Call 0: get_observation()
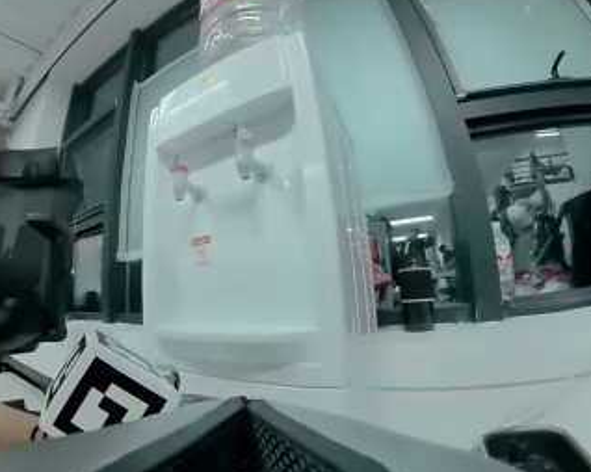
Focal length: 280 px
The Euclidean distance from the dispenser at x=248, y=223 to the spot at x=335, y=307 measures 16cm.
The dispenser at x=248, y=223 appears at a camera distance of 35cm.
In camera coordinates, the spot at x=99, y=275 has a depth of 154cm.
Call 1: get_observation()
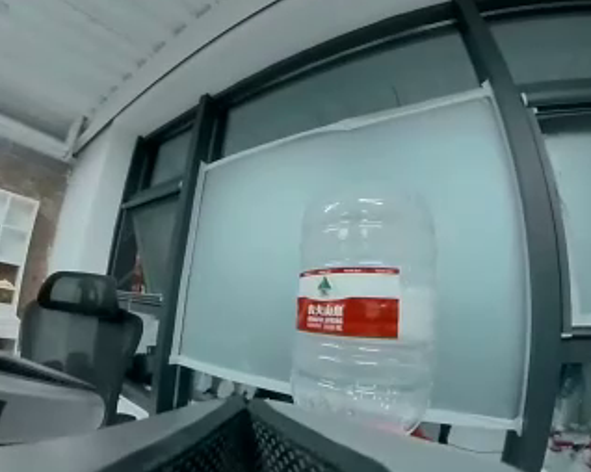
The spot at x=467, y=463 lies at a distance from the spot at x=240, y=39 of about 184cm.
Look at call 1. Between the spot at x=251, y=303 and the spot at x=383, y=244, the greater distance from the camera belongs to the spot at x=251, y=303.
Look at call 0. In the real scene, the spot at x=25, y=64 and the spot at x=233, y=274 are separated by 340cm, point to point.
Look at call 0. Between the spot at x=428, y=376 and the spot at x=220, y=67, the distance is 65cm.
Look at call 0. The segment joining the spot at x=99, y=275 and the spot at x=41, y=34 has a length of 229cm.
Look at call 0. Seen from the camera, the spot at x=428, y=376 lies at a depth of 50cm.
